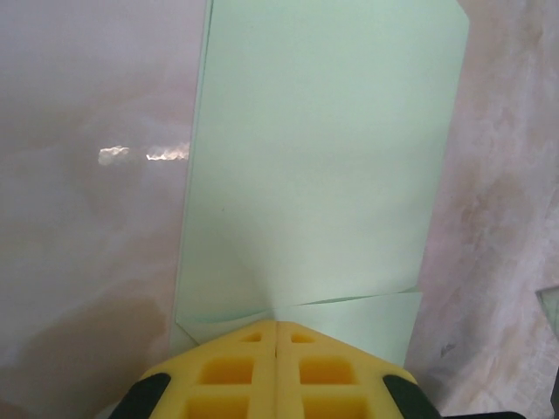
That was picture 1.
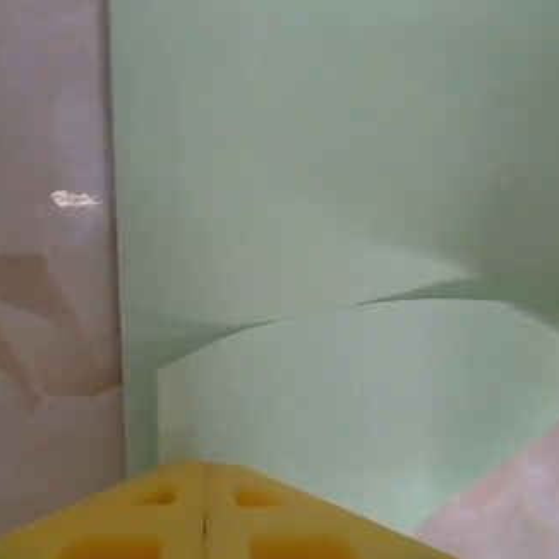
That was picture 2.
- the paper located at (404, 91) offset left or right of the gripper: 32 mm to the right.
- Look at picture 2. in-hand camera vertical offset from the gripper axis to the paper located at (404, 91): 47 mm up.
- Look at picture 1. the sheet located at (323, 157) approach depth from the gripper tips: 22 mm.
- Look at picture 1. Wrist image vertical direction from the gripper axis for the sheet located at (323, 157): Up.
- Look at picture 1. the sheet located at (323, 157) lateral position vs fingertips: 13 mm to the right.
